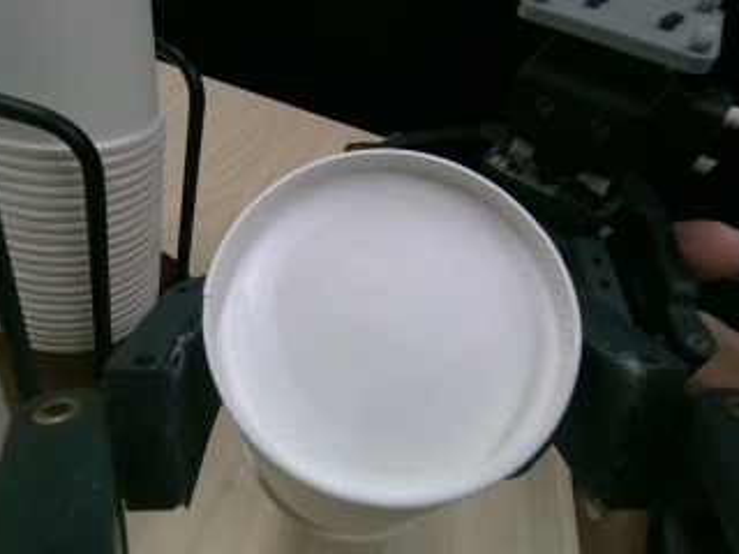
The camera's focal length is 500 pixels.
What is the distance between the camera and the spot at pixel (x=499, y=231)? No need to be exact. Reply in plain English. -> About 83 mm.
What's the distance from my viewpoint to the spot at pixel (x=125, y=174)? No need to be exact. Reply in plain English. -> Somewhere near 171 mm.
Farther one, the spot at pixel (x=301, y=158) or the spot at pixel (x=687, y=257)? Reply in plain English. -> Looks like the spot at pixel (x=301, y=158).
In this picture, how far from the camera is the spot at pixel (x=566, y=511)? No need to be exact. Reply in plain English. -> Approximately 231 mm.
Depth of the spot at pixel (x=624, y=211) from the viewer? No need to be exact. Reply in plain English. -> Close to 181 mm.
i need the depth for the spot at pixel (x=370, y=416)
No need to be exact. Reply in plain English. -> The camera is 74 mm from the spot at pixel (x=370, y=416).
